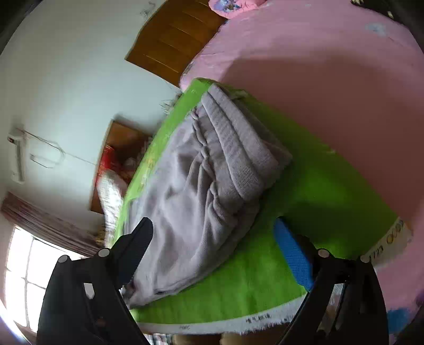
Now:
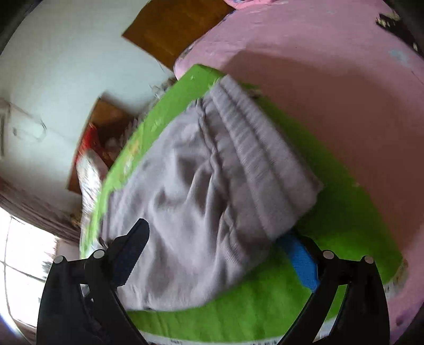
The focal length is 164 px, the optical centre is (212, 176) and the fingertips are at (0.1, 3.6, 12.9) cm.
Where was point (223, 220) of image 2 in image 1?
[209, 192]
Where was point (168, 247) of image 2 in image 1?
[175, 232]
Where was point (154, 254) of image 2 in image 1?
[164, 242]
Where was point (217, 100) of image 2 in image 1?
[205, 105]
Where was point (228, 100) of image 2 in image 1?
[214, 103]
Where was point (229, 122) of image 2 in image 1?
[214, 120]
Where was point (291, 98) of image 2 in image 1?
[279, 95]
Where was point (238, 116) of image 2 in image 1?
[221, 114]
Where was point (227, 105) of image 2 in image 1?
[213, 108]
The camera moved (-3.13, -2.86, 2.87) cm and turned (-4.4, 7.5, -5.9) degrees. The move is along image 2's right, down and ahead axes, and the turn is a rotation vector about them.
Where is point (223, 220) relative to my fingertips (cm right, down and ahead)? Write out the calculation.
Same point in image 1: (209, 192)
Lens distortion: small
With the camera's turn undone = (209, 192) rotated by (4.4, -7.5, 5.9) degrees = (186, 178)
Disparity in y = 178 - 220 = -42 px
Pixels from centre = 178 - 176 = 2 px
Depth = (focal length * move down - pixels from centre * move ahead) / disparity = (164 * (-2.86) - 2 * 2.87) / (-42) = (-469.04 - 5.74) / (-42) = -474.78 / (-42) = 11.3 cm
Right of the camera = (x - centre x) * depth / focal length = (223 - 212) * 11.3 / 164 = 0.8 cm
Down from the camera = (y - centre y) * depth / focal length = (220 - 176) * 11.3 / 164 = 3.0 cm
Offset = (right, down, depth) - fingertips = (0.8, 3.0, 11.3) - (0.1, 3.6, 12.9) = (0.7, -0.6, -1.6) cm
Between the fingers? yes
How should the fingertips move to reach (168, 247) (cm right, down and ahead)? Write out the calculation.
Same point in image 1: (175, 232)
Lens distortion: too large to triangulate
Estimated depth ≈ 15.9 cm
Right of the camera ≈ -4.8 cm
Down from the camera ≈ 7.5 cm
Offset = (right, down, depth) - fingertips = (-4.8, 7.5, 15.9) - (0.1, 3.6, 12.9) = (-4.9, 3.9, 3.0) cm
Between the fingers? no
